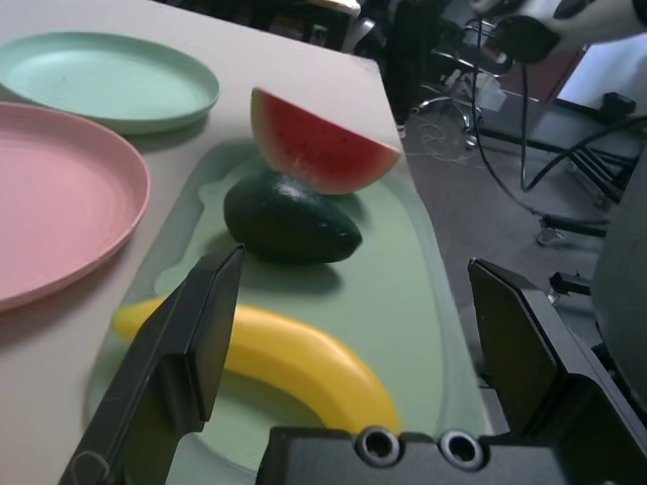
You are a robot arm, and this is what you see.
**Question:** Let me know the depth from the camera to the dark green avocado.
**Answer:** 25.2cm.

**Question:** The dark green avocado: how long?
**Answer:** 8.1cm.

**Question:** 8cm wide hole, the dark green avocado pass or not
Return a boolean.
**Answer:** True

